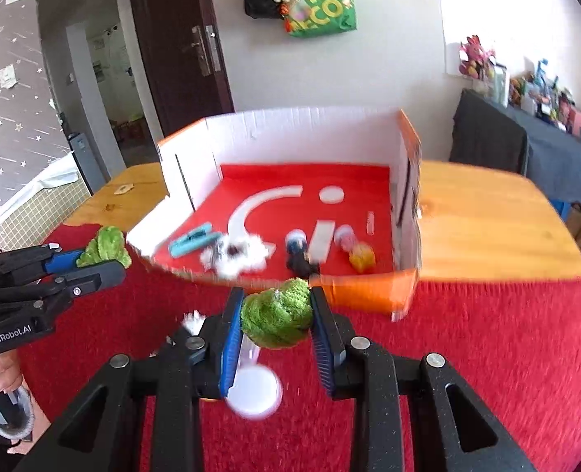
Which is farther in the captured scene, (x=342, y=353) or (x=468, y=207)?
(x=468, y=207)

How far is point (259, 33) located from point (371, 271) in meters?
1.37

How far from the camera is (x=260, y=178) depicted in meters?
0.38

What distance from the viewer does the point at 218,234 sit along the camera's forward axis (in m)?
0.27

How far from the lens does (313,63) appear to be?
1.08 metres

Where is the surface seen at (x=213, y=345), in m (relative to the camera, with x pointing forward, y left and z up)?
(0.077, 0.025, -0.037)

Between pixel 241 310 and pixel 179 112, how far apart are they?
5.099ft

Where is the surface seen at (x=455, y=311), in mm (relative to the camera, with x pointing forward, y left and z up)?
(178, -143, -65)

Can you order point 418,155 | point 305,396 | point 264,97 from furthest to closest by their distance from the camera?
1. point 264,97
2. point 418,155
3. point 305,396

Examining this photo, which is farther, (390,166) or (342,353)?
(390,166)

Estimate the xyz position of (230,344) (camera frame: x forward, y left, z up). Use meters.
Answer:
(0.081, 0.020, -0.038)

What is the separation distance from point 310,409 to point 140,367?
0.12 metres

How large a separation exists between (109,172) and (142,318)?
279.6 centimetres

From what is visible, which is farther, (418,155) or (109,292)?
(109,292)

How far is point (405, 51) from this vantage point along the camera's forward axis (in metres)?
0.89

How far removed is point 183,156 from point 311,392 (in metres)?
0.30

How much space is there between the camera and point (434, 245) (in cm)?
24.5

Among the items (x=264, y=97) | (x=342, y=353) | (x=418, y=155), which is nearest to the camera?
(x=342, y=353)

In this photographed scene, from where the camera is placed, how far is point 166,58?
3.392 feet

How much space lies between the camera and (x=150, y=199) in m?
0.41

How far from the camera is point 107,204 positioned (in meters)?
0.43

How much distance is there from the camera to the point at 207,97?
106.4cm

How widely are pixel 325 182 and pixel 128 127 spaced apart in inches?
198.16
